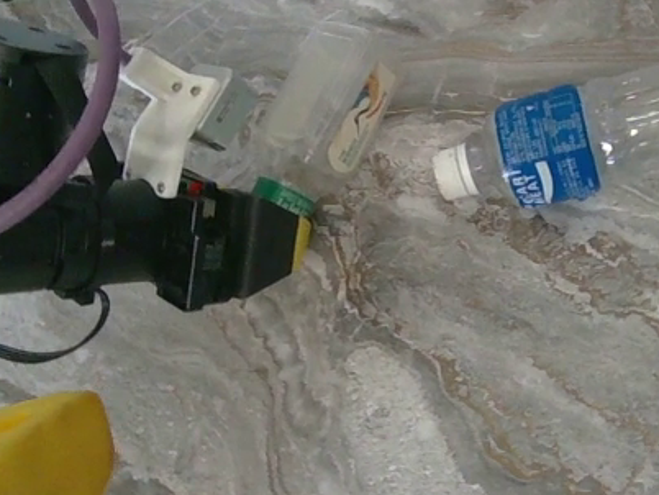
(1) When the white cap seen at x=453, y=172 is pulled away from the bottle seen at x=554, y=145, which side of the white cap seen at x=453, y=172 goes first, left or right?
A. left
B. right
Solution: A. left
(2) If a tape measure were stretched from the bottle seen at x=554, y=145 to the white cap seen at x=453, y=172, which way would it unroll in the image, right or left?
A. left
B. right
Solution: A. left
